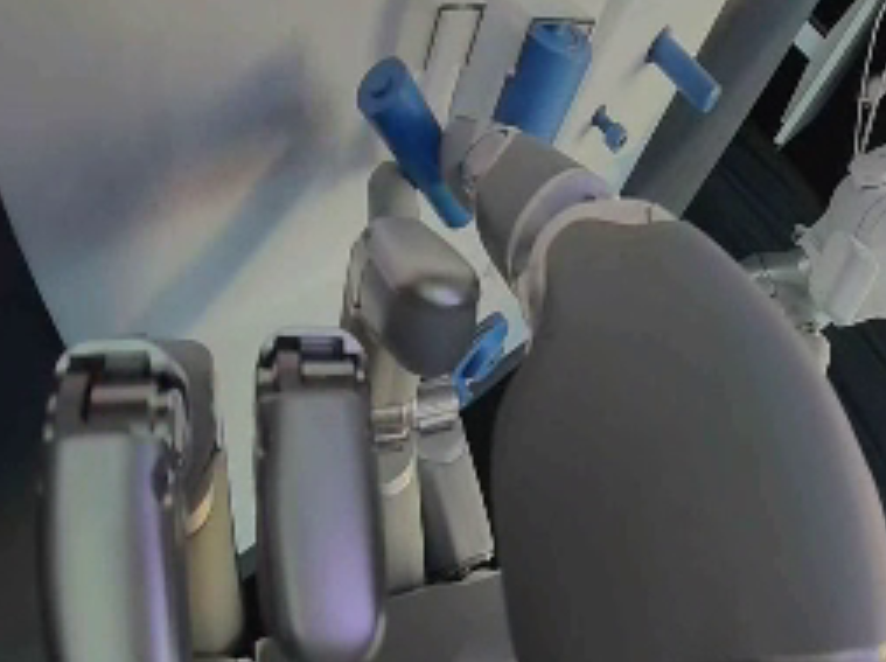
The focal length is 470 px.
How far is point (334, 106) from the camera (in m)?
0.134
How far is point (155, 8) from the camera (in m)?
0.078
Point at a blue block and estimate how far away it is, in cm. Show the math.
Pixel: (544, 78)
Opposite edges: (514, 61), (578, 89)
Apparent size = sqrt((578 - 514)^2 + (89 - 61)^2) = 70 px
Physical size: about 2.4 cm
Depth = focal length * physical size / apparent size = 470 * 2.4 / 70 = 16.1 cm
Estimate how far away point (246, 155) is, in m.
0.122
